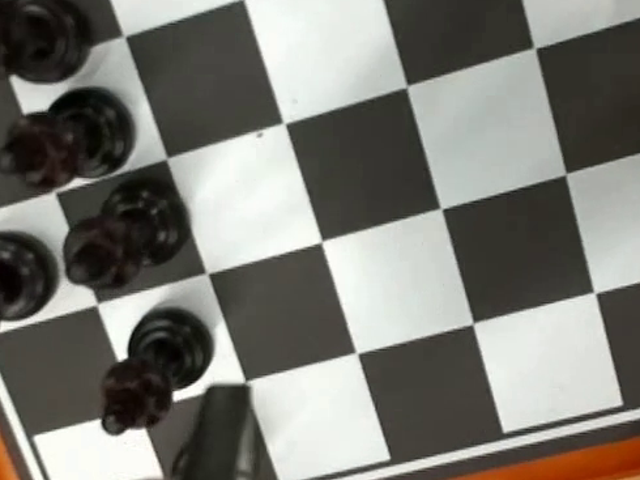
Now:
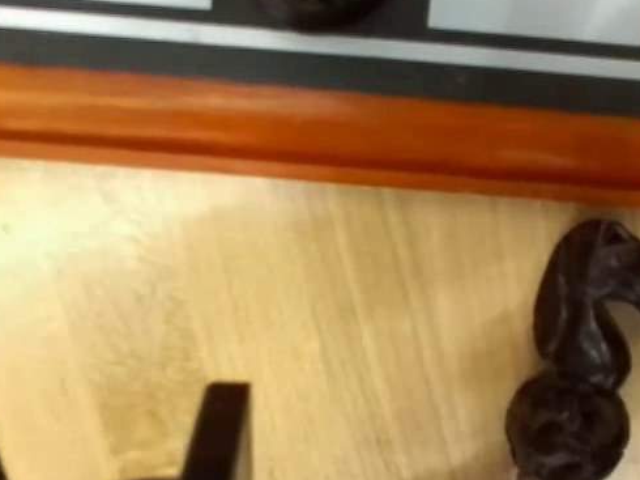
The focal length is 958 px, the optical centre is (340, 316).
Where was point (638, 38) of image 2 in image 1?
[388, 457]
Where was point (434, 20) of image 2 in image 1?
out of view
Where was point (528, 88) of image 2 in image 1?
out of view
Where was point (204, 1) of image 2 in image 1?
out of view
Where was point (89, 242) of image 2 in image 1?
out of view
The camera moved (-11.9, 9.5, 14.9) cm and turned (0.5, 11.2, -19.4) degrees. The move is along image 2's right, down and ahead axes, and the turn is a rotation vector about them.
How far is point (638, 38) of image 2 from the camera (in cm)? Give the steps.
Match in image 1: (388, 457)
Lens distortion: small
Without the rotation = (388, 457) rotated by (-0.5, -11.2, 19.4) degrees = (151, 444)
Parallax in x = 151 - 638 = -487 px
Pixels from centre = 151 - 340 = -189 px
Depth = (focal length × move right - pixels from centre × move ahead) / parallax = (958 × (-11.9) - (-189) × 14.9) / (-487) = (-11400.2 - (-2816.1)) / (-487) = -8584.1 / (-487) = 17.6 cm
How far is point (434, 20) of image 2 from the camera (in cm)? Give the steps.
Match in image 1: out of view, so can't triangulate
Depth ≈ 17.5 cm
